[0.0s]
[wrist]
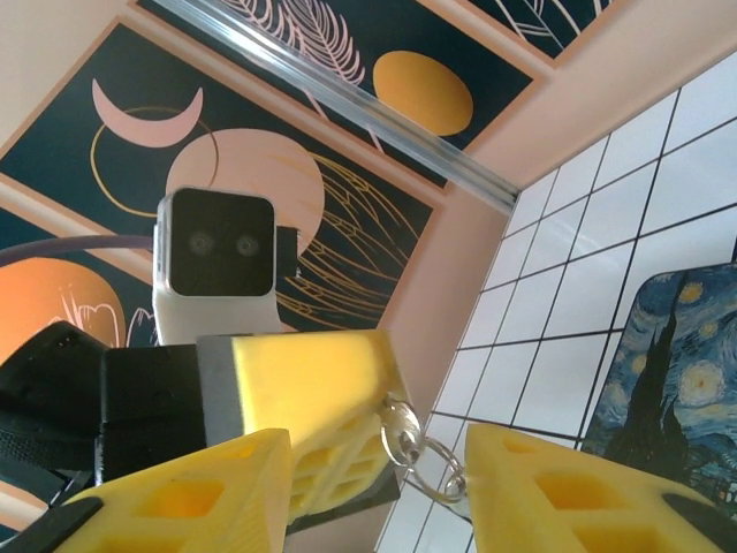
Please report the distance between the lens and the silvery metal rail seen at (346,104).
31.4 inches
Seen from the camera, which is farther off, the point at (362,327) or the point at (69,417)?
The point at (362,327)
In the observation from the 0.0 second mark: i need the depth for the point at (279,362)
4.3 inches
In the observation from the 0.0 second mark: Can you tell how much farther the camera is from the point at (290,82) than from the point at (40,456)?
23.4 inches
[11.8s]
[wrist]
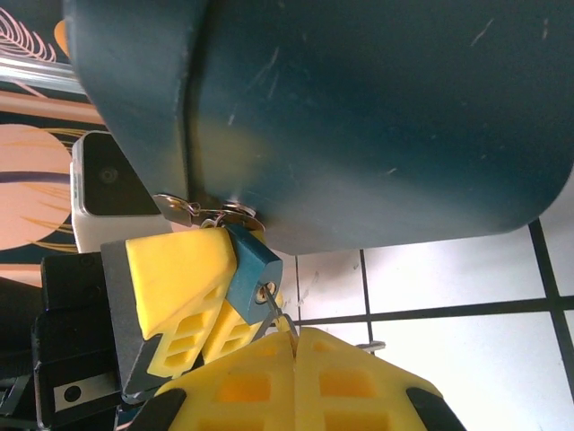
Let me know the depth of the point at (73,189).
6.8 inches
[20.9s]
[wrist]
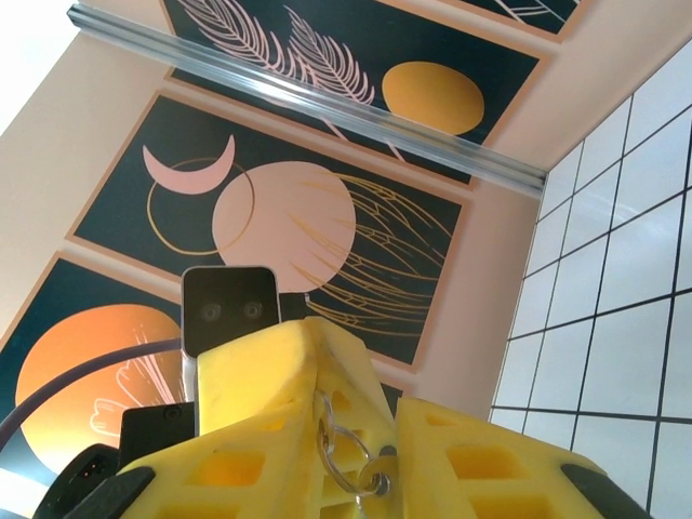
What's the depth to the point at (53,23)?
33.2 inches
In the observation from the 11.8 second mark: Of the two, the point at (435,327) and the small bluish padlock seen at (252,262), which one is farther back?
The point at (435,327)
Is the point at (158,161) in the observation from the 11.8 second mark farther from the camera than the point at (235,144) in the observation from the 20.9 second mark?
No
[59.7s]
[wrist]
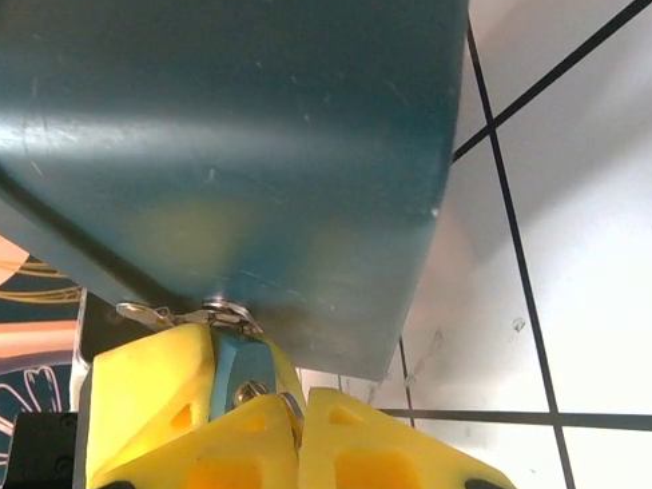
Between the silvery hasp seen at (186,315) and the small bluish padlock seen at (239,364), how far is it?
0.9 inches
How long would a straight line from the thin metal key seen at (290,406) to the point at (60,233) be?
2.0 inches
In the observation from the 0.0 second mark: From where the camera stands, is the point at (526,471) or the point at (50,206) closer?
The point at (526,471)
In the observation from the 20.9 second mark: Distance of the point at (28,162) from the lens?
29.7 inches
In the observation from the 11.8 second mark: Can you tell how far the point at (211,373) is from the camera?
2.7 inches
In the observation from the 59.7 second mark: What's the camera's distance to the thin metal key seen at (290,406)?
3.4 inches
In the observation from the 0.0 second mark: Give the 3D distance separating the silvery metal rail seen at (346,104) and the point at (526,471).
31.7 inches
